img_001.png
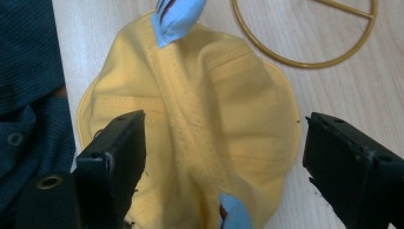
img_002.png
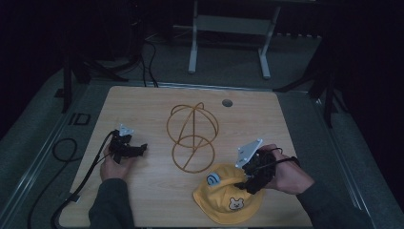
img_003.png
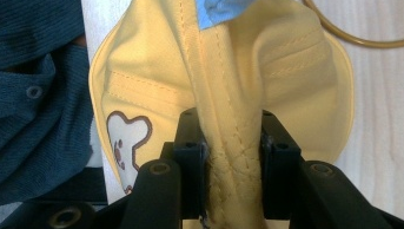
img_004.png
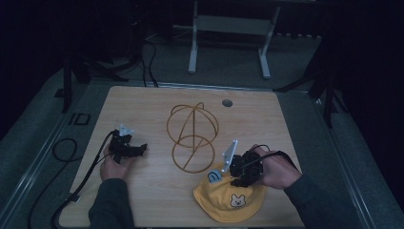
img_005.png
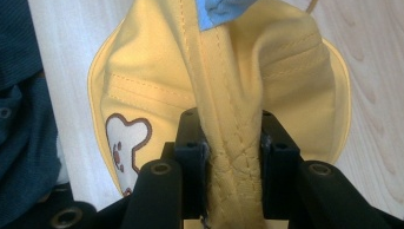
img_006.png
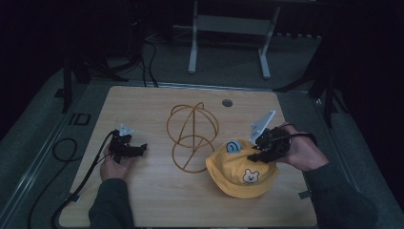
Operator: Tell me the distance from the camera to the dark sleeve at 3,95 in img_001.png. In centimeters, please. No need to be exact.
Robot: 25cm
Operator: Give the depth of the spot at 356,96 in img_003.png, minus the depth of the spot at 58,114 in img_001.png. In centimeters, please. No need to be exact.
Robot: -5cm
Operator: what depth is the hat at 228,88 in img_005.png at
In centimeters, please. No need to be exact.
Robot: 9cm
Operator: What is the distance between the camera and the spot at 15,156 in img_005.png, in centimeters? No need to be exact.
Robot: 32cm
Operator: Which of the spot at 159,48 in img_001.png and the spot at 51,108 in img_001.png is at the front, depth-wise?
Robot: the spot at 159,48 in img_001.png
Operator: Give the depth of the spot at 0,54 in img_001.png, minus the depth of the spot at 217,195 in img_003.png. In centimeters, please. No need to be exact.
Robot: 17cm
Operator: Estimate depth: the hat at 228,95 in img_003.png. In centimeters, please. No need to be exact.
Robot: 9cm
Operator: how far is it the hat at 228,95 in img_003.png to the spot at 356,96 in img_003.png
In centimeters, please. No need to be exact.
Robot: 18cm
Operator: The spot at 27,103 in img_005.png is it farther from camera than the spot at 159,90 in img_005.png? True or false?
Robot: true
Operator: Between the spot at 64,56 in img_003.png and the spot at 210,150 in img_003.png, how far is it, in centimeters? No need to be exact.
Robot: 23cm
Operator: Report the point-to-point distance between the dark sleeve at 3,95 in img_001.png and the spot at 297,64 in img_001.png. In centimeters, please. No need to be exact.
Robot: 29cm
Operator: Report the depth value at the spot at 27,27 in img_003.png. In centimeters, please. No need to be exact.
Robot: 24cm
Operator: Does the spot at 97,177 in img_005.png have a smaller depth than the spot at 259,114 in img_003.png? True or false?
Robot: false
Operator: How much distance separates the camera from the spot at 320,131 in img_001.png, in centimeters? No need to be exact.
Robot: 9cm
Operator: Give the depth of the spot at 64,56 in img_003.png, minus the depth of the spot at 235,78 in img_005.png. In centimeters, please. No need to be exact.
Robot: 17cm
